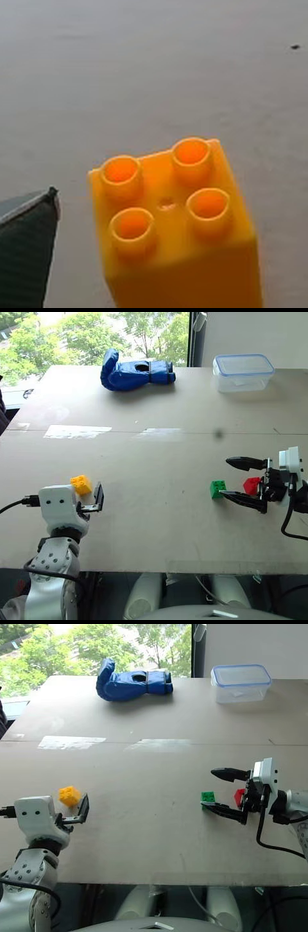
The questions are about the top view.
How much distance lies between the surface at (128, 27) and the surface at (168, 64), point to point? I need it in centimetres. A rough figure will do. 4 cm.
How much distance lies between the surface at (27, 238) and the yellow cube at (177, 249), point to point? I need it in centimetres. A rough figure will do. 4 cm.
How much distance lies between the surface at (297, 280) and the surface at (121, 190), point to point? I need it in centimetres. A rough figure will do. 5 cm.
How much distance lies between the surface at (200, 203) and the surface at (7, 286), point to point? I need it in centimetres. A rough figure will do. 5 cm.
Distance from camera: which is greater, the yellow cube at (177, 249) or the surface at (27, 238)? The yellow cube at (177, 249).
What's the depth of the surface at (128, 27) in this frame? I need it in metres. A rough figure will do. 0.27 m.
